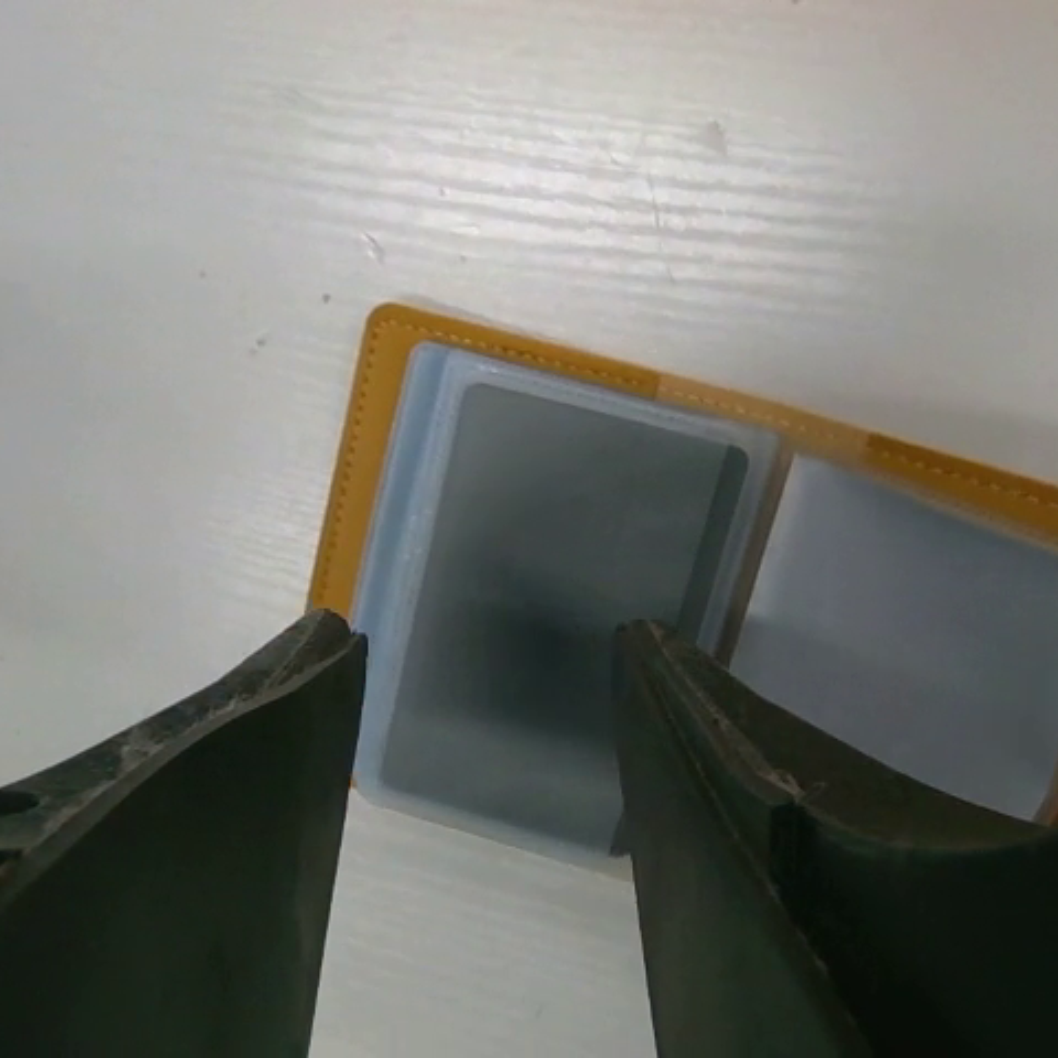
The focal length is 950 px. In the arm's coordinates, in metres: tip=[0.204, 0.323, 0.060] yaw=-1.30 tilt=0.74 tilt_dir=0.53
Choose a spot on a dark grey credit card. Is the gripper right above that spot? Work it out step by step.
Dark grey credit card: at (587, 497)
Spot straight below the gripper: (529, 592)
Gap right in the picture: about 0.010 m
Gap up in the picture: about 0.019 m
Picture right, in the arm's axes = (cos(yaw), sin(yaw)) = (cos(-1.30), sin(-1.30)) = (0.267, -0.964)
Picture up, in the arm's axes = (-sin(yaw), cos(yaw)) = (0.964, 0.267)
Move = gap right * picture right + gap up * picture up = 0.010 * (0.267, -0.964) + 0.019 * (0.964, 0.267) = (0.021, -0.005) m
Goal = tip + move = (0.204, 0.323) + (0.021, -0.005) = (0.225, 0.318) m
Length of the move = sqrt(0.021^2 + (-0.005)^2) = 0.022 m
Lined up (within 0.02 m)? 0.022 >= 0.02, so no
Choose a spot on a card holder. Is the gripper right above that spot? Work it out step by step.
Card holder: at (349, 452)
Spot straight below the gripper: (529, 592)
Gap right in the picture: about -0.042 m
Gap up in the picture: about 0.025 m
Picture right, in the arm's axes = (cos(yaw), sin(yaw)) = (cos(-1.30), sin(-1.30)) = (0.267, -0.964)
Picture up, in the arm's axes = (-sin(yaw), cos(yaw)) = (0.964, 0.267)
Move = gap right * picture right + gap up * picture up = -0.042 * (0.267, -0.964) + 0.025 * (0.964, 0.267) = (0.013, 0.047) m
Goal = tip + move = (0.204, 0.323) + (0.013, 0.047) = (0.217, 0.370) m
Length of the move = sqrt(0.013^2 + 0.047^2) = 0.049 m
Lined up (within 0.02 m)? 0.049 >= 0.02, so no
